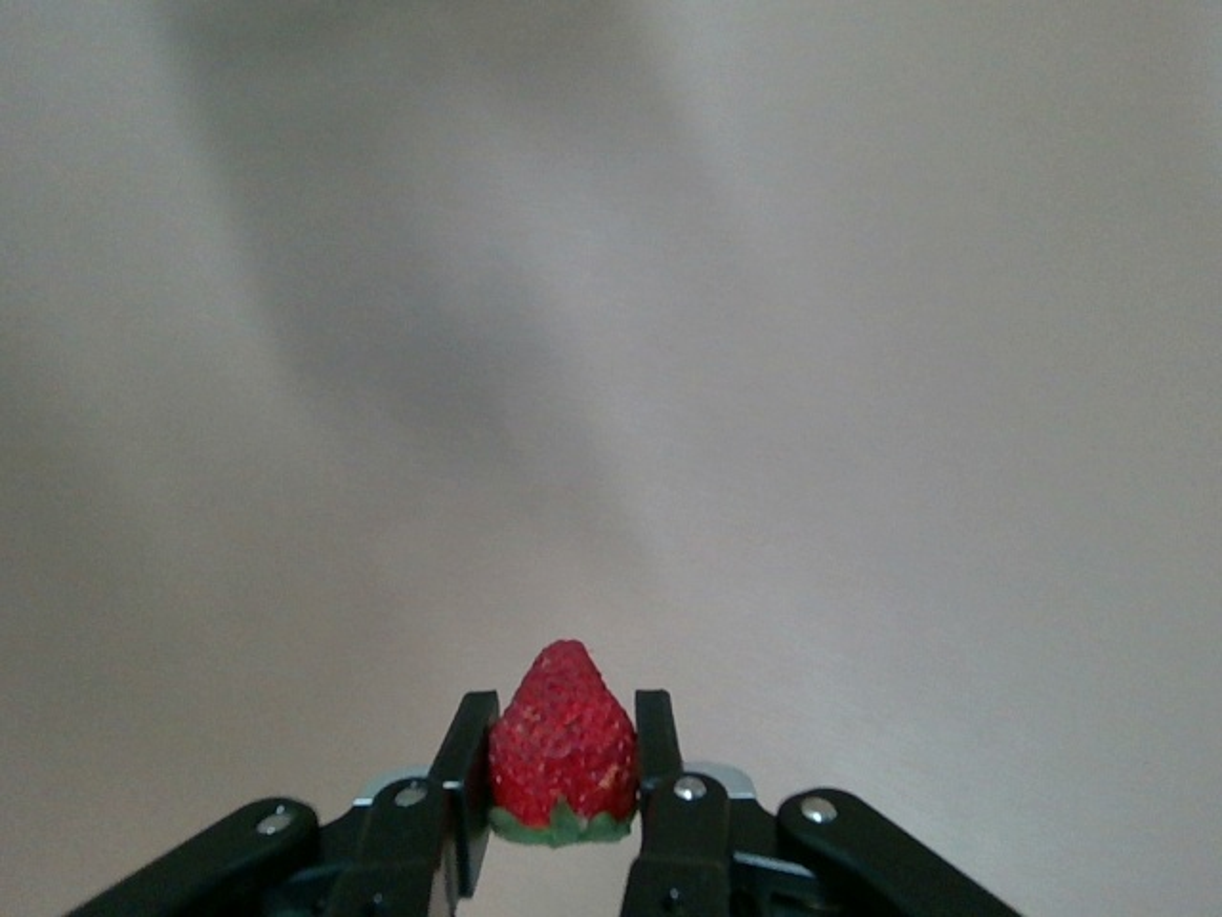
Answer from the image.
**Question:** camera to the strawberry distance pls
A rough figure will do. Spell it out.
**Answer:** fourteen centimetres

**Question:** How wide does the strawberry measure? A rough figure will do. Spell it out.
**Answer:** three centimetres

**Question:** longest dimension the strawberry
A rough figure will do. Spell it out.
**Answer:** four centimetres

